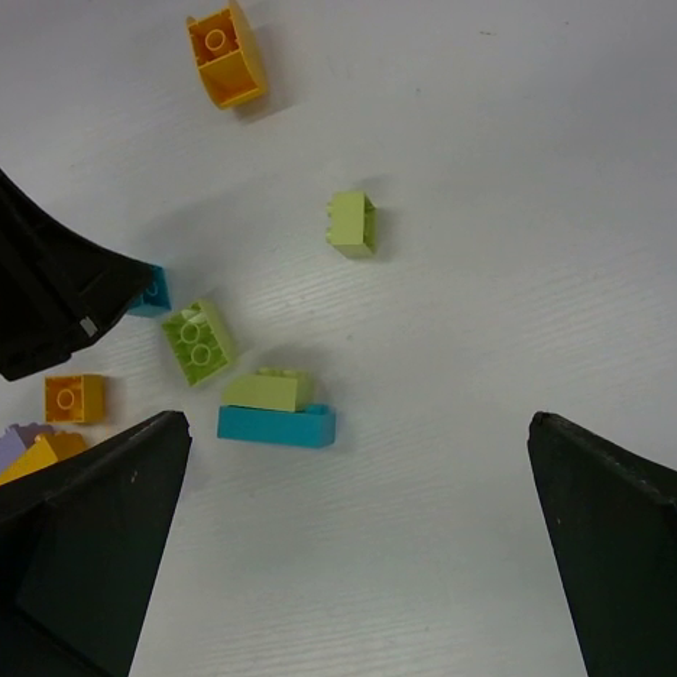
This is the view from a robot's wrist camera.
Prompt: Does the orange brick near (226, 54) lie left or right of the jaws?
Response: Left, as far as I can tell.

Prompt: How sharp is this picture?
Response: It is a little soft and grainy, but the main objects are still easy to make out.

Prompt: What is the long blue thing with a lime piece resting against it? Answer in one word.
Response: Brick

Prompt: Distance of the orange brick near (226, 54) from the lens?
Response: The camera is 34.8 cm from the orange brick near (226, 54).

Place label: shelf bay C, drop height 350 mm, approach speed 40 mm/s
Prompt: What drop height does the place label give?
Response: 350 mm

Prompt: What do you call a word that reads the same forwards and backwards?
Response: A palindrome

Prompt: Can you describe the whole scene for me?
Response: Several plastic toy bricks in orange, lime, blue and purple lie on a pale, smooth surface. Most of them are on the left side, while the right side is mostly empty. Dark gripper parts come in from the left and the lower corners.

